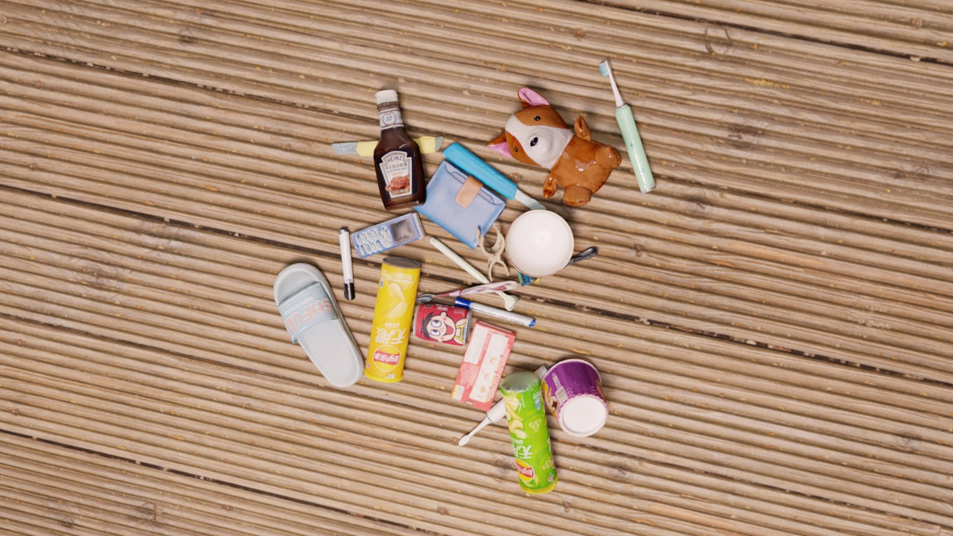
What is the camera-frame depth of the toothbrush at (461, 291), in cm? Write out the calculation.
Edges: (416, 298), (518, 284)
Real span across the line of sight ≈ 18.0 cm
Apparent span = √((518 − 416)² + (298 − 284)²) = 103 px
Focal length ≈ 680 px
Depth = focal length × real span ÷ apparent span = 680 × 18.0 ÷ 103 = 118.8 cm
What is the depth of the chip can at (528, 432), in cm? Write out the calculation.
Edges: (518, 371), (539, 494)
Real span across the line of sight ≈ 21.8 cm
Apparent span = √((539 − 518)² + (494 − 371)²) = 125 px
Depth = focal length × real span ÷ apparent span = 680 × 21.8 ÷ 125 = 118.6 cm
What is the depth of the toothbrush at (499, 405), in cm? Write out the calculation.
Edges: (544, 365), (463, 446)
Real span across the line of sight ≈ 20.7 cm
Apparent span = √((544 − 463)² + (446 − 365)²) = 115 px
Depth = focal length × real span ÷ apparent span = 680 × 20.7 ÷ 115 = 122.4 cm
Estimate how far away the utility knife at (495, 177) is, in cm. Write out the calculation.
Edges: (447, 146), (538, 209)
Real span across the line of sight ≈ 18.7 cm
Apparent span = √((538 − 447)² + (209 − 146)²) = 111 px
Depth = focal length × real span ÷ apparent span = 680 × 18.7 ÷ 111 = 114.6 cm
